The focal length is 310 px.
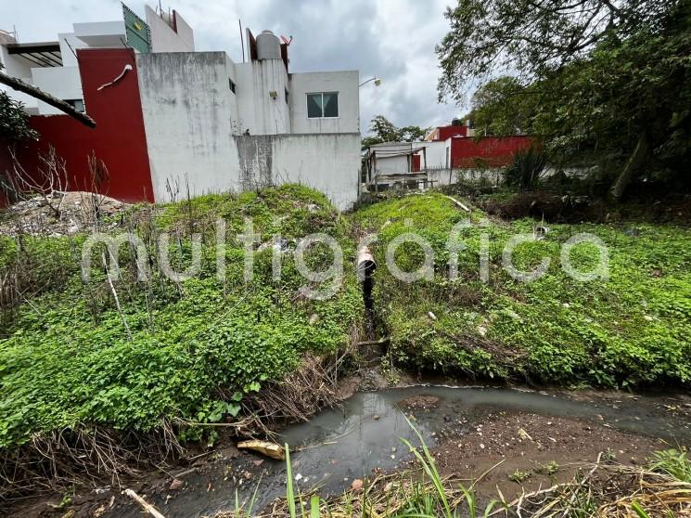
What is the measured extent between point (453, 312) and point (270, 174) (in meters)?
7.30

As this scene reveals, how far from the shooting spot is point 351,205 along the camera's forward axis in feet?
33.1

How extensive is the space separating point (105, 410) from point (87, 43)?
1896 cm

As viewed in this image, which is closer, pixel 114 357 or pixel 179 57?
pixel 114 357

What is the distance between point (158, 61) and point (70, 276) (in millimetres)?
7540

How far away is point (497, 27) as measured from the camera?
8.37 m

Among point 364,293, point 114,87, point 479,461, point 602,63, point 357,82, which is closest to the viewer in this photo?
point 479,461

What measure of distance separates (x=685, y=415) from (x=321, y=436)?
11.3 ft

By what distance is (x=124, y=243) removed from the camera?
493cm

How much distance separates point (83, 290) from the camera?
387 centimetres

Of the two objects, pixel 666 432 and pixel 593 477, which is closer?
pixel 593 477

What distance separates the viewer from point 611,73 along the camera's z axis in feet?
19.3

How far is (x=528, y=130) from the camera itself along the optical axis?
9531 mm

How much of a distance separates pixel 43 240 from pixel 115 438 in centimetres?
444

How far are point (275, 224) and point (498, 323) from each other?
4401 millimetres

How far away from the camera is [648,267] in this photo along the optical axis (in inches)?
181

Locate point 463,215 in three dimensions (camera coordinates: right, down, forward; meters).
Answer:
(2.78, -1.02, 7.26)

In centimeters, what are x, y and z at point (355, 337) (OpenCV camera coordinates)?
(13, 99, 389)

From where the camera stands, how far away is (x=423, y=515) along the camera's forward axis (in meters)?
1.30

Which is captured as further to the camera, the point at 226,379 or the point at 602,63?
the point at 602,63

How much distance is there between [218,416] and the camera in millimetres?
2729

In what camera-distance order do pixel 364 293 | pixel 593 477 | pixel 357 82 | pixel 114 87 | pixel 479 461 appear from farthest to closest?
pixel 357 82 → pixel 114 87 → pixel 364 293 → pixel 479 461 → pixel 593 477

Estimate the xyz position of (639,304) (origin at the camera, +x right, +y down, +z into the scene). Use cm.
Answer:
(367, 56, 384)
